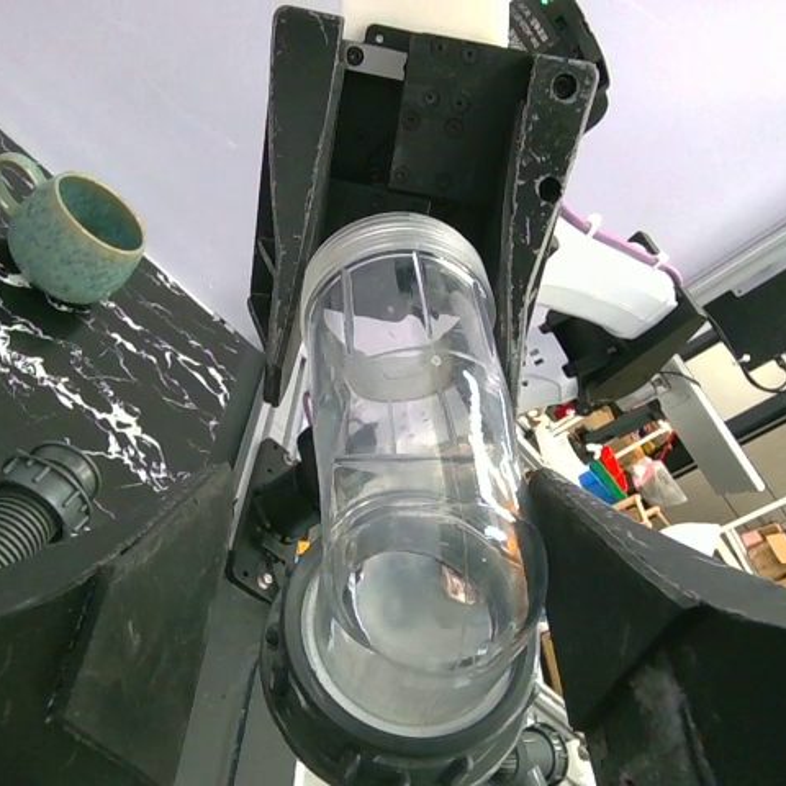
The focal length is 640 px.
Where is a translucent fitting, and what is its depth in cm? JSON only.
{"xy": [421, 609], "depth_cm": 11.9}
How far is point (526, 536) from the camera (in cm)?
12.5
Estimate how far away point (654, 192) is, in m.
0.784
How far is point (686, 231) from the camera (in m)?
0.818
